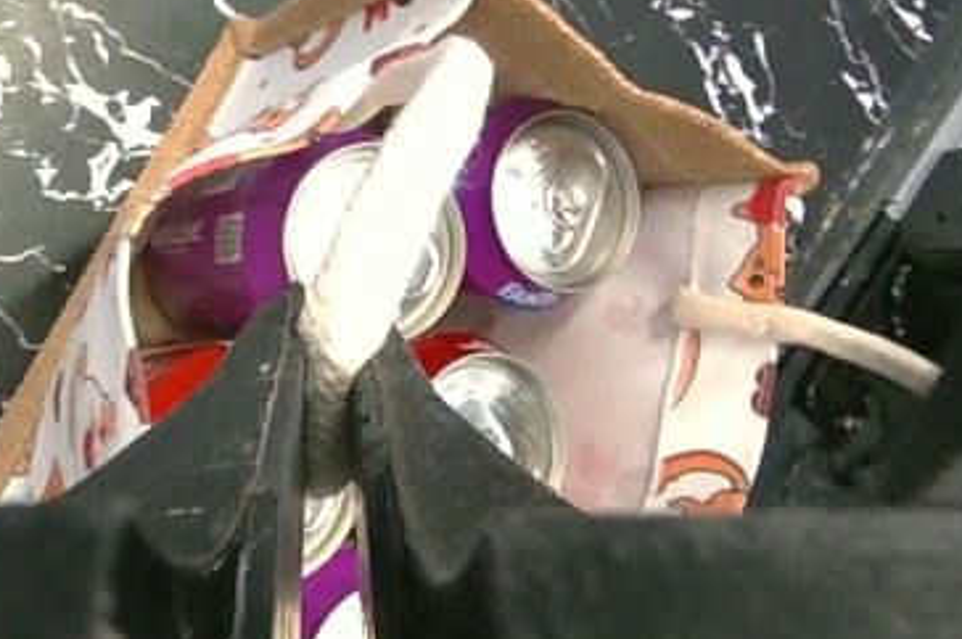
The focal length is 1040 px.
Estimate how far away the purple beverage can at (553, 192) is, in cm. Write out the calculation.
Real size ≈ 6.1 cm
Endpoints: (508, 305), (585, 113)
Apparent size = √((585 − 508)² + (305 − 113)²) = 207 px
Depth = focal length × real size / apparent size = 1040 × 6.1 / 207 = 30.6 cm
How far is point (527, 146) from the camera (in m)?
0.297
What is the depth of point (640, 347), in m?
0.325
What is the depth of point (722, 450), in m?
0.299
